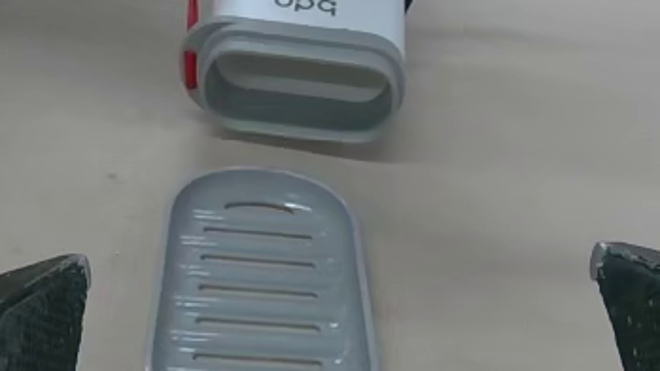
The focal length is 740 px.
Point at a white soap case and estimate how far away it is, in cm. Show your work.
Position in the image: (305, 48)
Opposite edges: (203, 15), (403, 30)
Apparent size = √((403 − 203)² + (30 − 15)²) = 201 px
Actual size ≈ 6.2 cm
Distance from the camera = focal length × actual size ÷ apparent size = 740 × 6.2 ÷ 201 = 22.8 cm
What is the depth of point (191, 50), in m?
0.232
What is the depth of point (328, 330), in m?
0.189
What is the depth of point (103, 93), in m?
0.262
